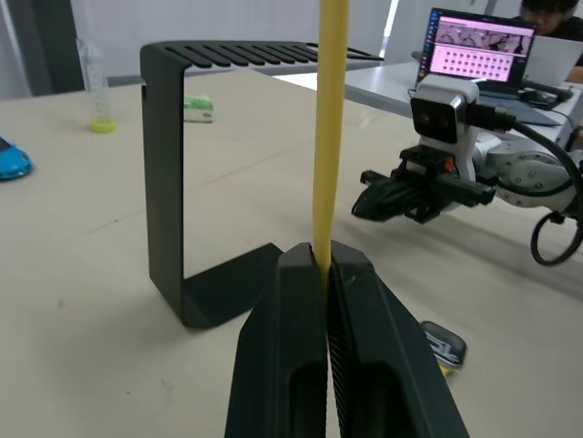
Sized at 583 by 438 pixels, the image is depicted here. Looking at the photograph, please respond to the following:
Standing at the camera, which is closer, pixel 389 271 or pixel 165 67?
pixel 165 67

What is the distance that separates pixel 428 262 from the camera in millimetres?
332

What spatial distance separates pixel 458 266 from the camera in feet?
1.090

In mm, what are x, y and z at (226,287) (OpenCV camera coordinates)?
(-46, 53, 271)

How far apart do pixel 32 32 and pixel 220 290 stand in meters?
0.734

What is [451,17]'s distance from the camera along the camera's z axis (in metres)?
1.064

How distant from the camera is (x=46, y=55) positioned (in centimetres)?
70.3

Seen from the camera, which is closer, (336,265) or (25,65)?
(336,265)

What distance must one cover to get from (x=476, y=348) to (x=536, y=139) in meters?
0.180

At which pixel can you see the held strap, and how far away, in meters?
(327, 127), 0.068 meters

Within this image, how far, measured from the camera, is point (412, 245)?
351 mm

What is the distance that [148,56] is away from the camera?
6.68 inches

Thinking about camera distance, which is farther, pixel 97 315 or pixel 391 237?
pixel 391 237

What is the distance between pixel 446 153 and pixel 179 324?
259 mm

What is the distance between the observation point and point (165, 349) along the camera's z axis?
0.224 metres

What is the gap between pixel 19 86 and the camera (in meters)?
0.751

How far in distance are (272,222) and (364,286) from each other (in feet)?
0.960

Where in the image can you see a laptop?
[477,50]

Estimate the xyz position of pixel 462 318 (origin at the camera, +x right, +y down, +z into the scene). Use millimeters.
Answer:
(139, 80, 277)
